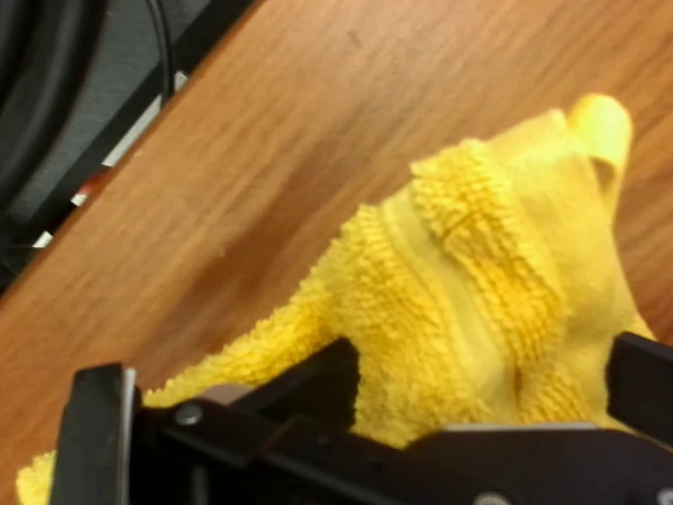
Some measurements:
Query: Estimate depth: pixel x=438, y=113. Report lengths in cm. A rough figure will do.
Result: Maybe 14 centimeters.
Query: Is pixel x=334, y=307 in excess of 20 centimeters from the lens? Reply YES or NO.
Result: NO
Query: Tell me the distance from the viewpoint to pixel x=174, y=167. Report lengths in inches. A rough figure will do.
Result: Somewhere near 6 inches.
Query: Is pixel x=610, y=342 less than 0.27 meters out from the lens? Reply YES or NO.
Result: YES
